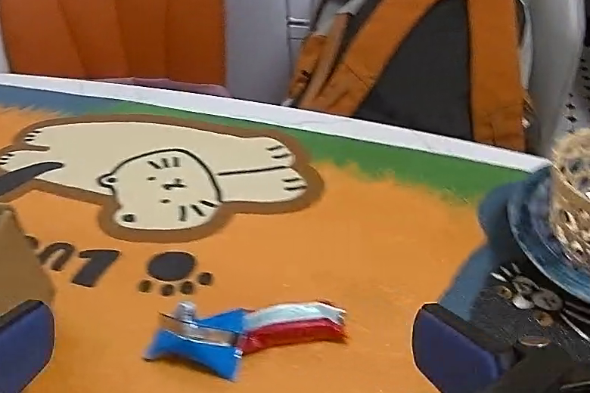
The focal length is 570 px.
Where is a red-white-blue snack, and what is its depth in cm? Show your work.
Location: (278, 325)
Edges: (243, 331), (345, 318)
Apparent size = √((345 - 243)² + (331 - 318)²) = 103 px
True size ≈ 6.5 cm
Distance from the camera = focal length · true size / apparent size = 570 · 6.5 / 103 = 36.0 cm
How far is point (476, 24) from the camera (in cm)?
70.3
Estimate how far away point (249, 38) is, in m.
1.231
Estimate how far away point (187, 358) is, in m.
0.343
